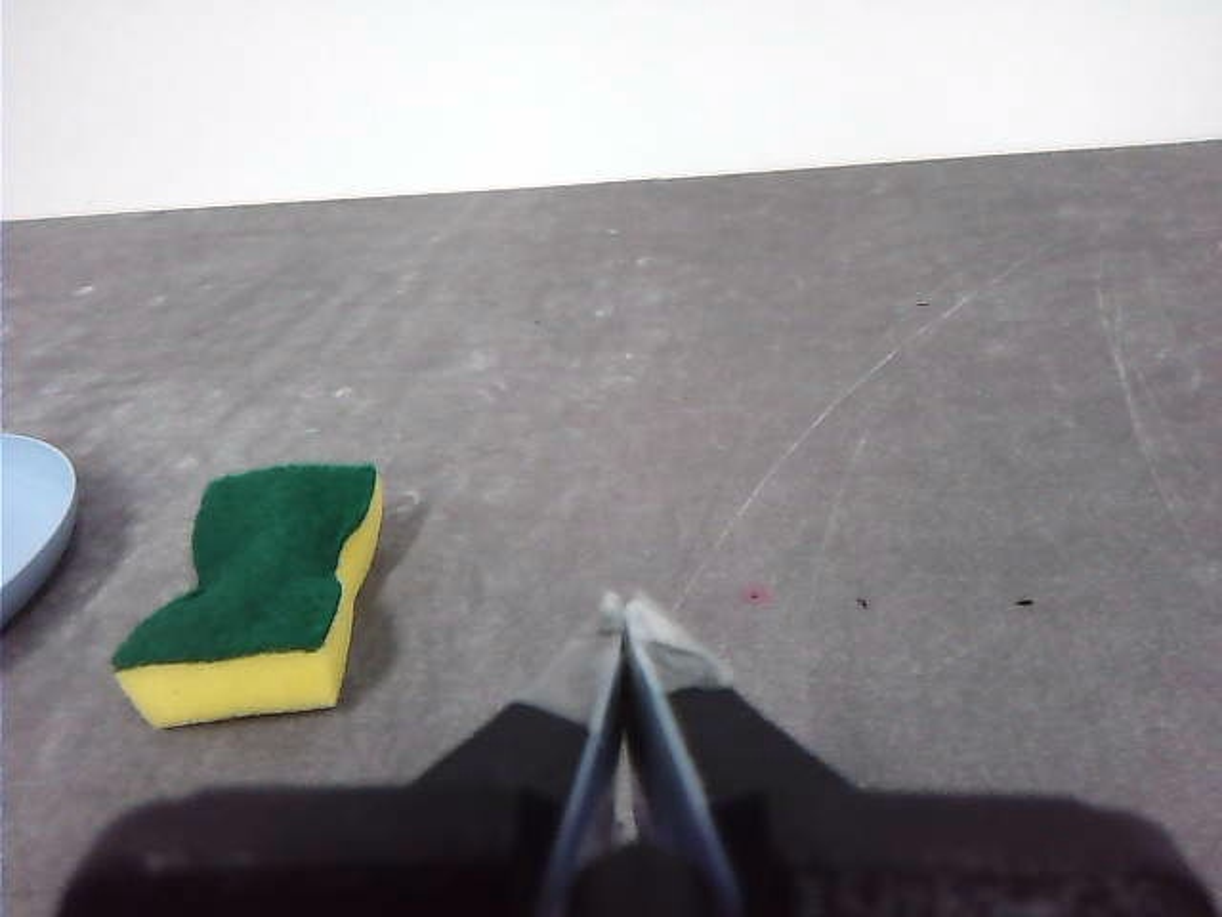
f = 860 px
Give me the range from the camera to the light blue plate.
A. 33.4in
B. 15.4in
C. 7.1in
B
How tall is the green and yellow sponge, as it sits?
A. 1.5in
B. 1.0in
A
